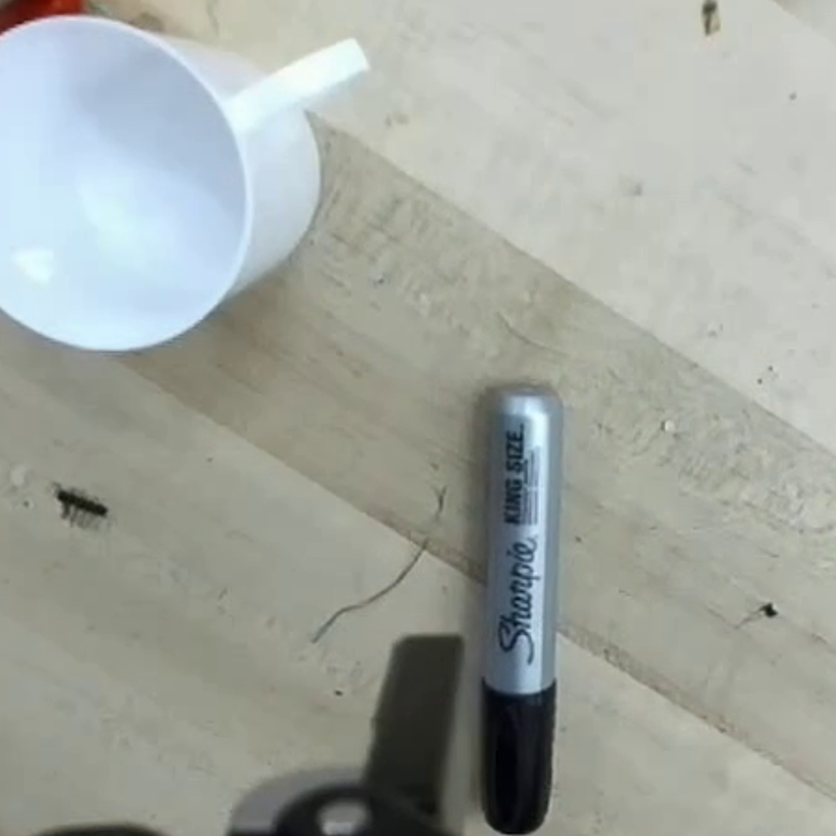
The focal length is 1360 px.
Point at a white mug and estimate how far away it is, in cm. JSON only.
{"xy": [119, 181], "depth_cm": 31.3}
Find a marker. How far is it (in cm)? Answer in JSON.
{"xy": [519, 599], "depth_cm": 39.5}
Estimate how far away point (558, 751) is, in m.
0.433
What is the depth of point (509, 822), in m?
0.419
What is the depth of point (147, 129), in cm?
30.9
